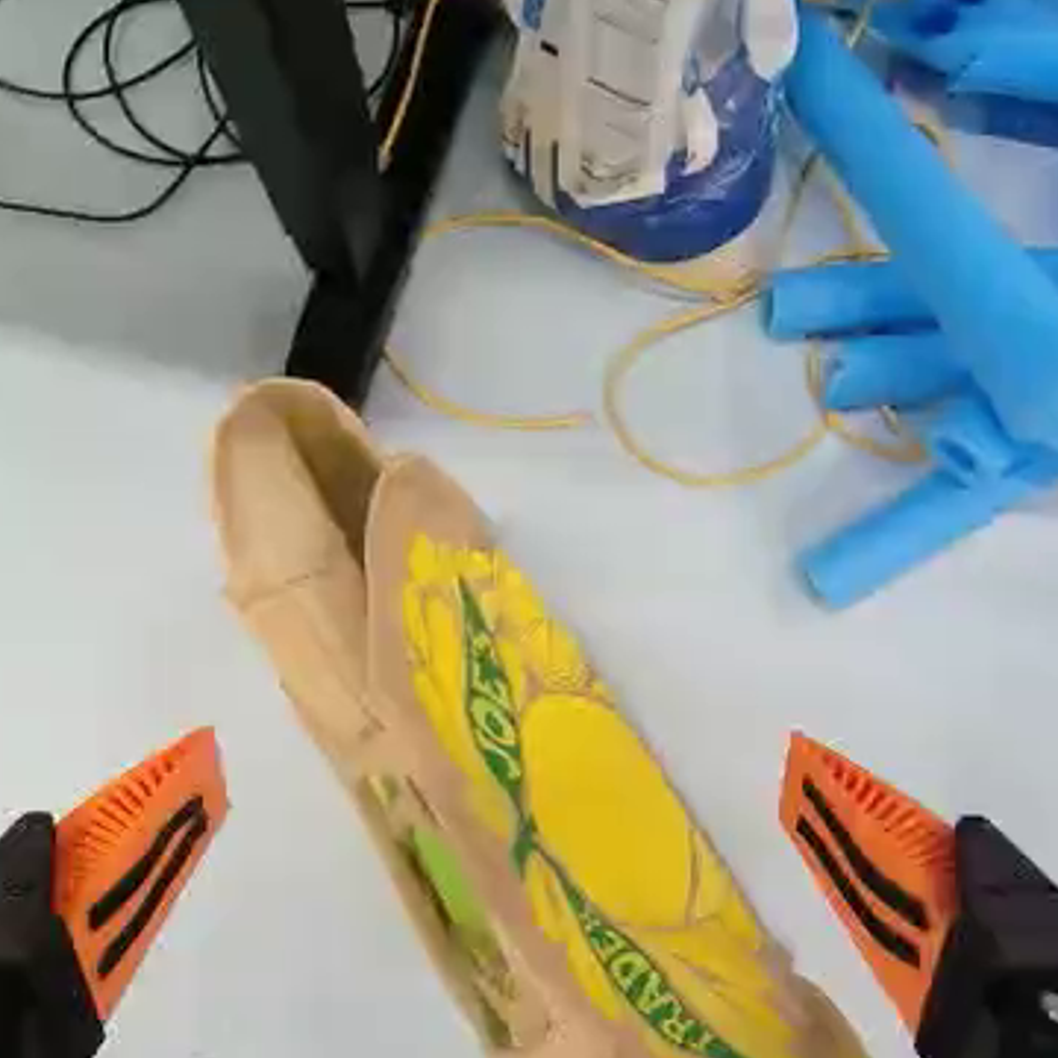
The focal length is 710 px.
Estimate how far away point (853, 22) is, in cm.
63.0
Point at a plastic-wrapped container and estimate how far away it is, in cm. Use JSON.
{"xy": [653, 63], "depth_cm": 47.0}
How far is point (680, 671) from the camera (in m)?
0.608
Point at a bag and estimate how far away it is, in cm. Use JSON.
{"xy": [562, 753], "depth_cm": 45.8}
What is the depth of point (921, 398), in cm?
60.8
